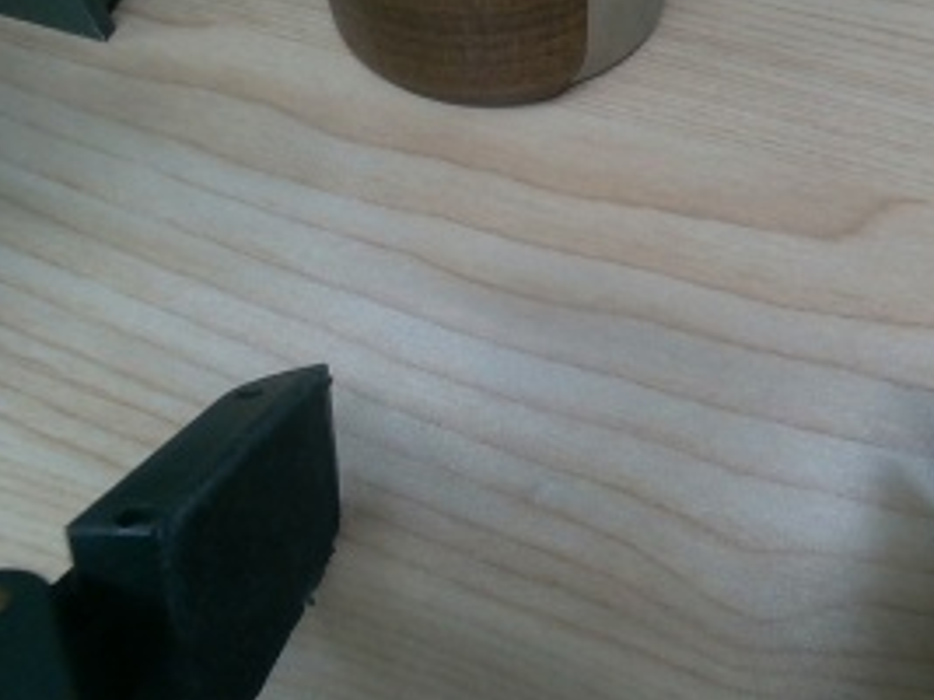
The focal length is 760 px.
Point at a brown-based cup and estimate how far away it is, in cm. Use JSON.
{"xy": [480, 15], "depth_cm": 11.8}
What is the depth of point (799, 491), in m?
0.103
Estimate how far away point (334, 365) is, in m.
0.113
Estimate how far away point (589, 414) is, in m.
0.109
